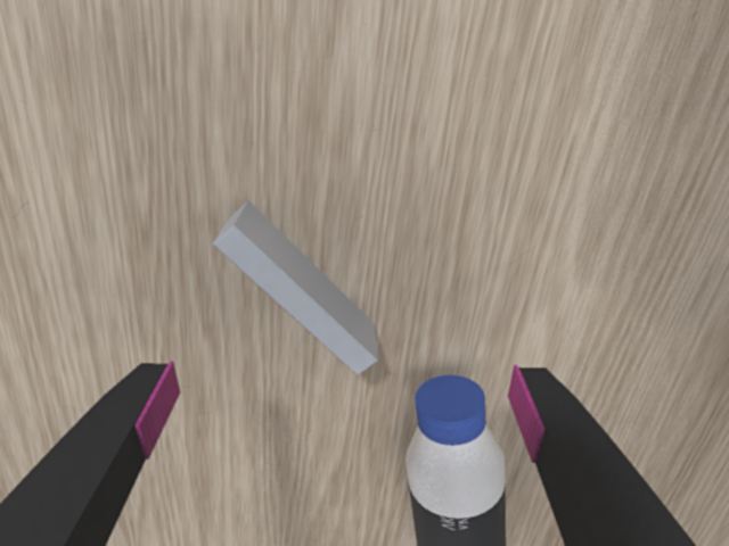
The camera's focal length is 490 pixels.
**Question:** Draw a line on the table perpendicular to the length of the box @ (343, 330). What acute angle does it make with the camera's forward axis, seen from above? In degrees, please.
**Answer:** 49 deg

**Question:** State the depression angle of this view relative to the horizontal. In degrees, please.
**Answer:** 64 deg

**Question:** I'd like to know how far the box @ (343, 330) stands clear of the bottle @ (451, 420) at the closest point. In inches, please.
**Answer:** 1.2 inches

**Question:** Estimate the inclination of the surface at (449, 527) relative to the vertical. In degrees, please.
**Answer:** 71 deg

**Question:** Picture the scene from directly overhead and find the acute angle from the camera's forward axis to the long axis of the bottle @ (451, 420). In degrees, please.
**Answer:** 4 deg

